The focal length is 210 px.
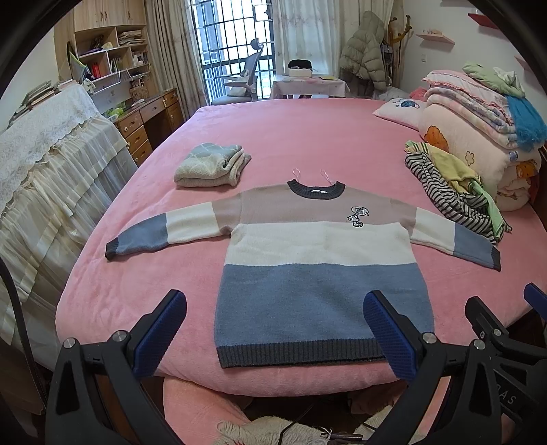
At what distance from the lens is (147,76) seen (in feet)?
5.42

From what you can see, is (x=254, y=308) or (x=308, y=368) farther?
(x=254, y=308)

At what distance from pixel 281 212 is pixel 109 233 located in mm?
550

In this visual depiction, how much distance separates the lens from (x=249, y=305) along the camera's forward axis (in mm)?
380

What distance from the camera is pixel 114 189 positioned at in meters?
1.11

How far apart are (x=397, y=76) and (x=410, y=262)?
2.51m

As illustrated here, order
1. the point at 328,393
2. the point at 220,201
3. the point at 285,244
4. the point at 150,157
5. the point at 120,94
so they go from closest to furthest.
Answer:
the point at 328,393
the point at 285,244
the point at 220,201
the point at 150,157
the point at 120,94

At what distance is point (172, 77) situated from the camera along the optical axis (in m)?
1.76

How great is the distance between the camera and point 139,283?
420mm

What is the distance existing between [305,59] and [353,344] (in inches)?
102.25

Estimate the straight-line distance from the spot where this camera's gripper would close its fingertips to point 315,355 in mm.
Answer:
253

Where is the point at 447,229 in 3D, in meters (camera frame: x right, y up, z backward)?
(0.513, 0.010, -0.460)

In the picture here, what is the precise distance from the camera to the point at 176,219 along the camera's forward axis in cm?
54.5

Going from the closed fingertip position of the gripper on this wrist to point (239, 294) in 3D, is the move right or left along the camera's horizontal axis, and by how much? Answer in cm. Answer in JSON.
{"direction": "left", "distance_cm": 6.5}

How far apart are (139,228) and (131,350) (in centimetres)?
56.7

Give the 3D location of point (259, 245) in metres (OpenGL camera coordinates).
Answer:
(-0.029, -0.029, -0.481)

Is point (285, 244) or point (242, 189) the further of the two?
point (242, 189)

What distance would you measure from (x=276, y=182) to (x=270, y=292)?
14.89 inches

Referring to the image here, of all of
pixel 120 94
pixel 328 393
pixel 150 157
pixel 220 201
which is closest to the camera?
pixel 328 393

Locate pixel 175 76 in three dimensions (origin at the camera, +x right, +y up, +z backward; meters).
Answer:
(-1.133, 1.820, -1.750)

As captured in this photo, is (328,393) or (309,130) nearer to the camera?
(328,393)

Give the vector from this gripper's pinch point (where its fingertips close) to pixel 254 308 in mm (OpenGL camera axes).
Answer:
(-33, -108, -244)

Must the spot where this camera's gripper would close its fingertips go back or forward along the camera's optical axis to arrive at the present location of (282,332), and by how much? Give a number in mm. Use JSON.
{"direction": "forward", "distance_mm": 207}

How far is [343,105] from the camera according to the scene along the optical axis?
1.23m

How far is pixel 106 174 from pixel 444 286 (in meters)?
1.70

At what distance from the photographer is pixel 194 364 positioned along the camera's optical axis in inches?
12.14

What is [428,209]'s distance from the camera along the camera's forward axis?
546mm
